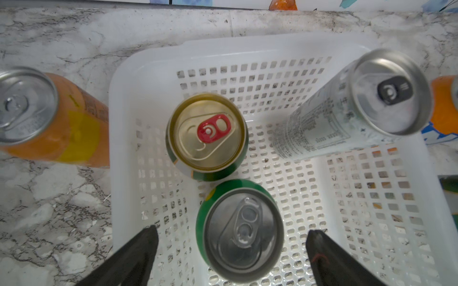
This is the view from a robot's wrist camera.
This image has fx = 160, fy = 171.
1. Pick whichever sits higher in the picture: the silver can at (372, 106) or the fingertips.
In the picture, the silver can at (372, 106) appears higher than the fingertips.
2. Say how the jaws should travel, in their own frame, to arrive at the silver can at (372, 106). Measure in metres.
The TCP reaches the silver can at (372, 106) after a tool-frame translation of 0.084 metres to the right, 0.064 metres up and 0.033 metres forward.
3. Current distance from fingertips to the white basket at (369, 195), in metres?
0.181 metres in a straight line.
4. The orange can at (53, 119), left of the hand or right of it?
Left, judging by the image.
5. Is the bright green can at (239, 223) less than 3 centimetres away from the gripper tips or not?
yep
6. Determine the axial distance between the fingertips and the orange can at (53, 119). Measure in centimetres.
4.4 centimetres or so.
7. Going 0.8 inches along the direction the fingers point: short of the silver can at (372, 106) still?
yep
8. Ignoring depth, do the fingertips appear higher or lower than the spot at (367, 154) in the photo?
In the photo, the fingertips appear lower than the spot at (367, 154).
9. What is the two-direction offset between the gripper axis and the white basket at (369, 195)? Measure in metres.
The gripper should go 0.158 metres to the right and 0.042 metres down.
